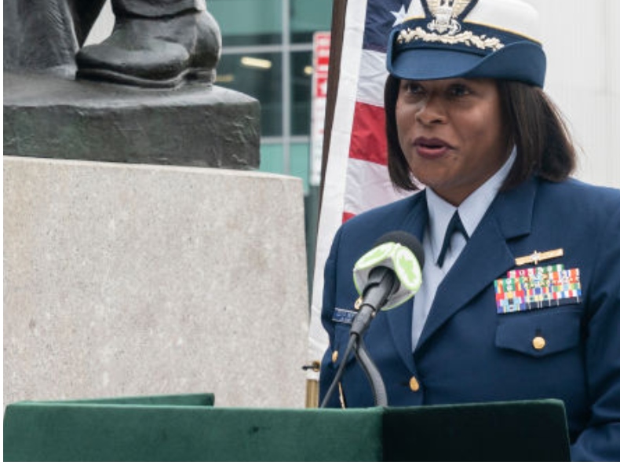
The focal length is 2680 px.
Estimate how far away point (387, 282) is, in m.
3.885
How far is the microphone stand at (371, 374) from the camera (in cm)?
380.2
